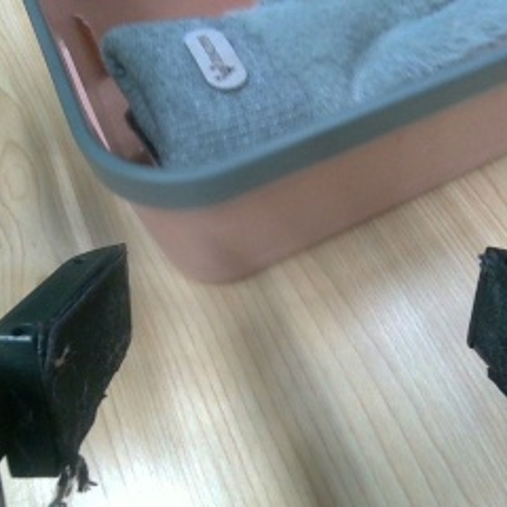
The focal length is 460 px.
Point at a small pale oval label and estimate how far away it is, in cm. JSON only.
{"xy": [222, 68], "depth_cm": 17.6}
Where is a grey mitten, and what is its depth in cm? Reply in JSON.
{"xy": [301, 41], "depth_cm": 18.9}
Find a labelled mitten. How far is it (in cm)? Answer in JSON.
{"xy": [432, 43], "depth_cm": 18.6}
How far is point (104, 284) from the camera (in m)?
0.074
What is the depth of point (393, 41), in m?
0.191
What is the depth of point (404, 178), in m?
0.198
